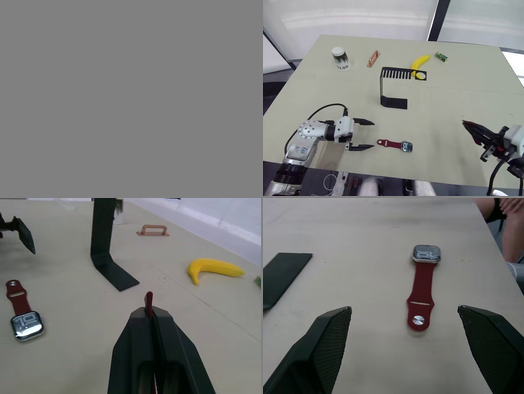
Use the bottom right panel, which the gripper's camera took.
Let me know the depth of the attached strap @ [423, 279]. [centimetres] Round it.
18 cm
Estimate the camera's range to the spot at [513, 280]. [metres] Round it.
0.17 m
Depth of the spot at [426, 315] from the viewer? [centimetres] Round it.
15 cm
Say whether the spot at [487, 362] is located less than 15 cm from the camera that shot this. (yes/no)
yes
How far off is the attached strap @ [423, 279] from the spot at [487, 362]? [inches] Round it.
5 in
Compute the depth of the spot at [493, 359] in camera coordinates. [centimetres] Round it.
7 cm
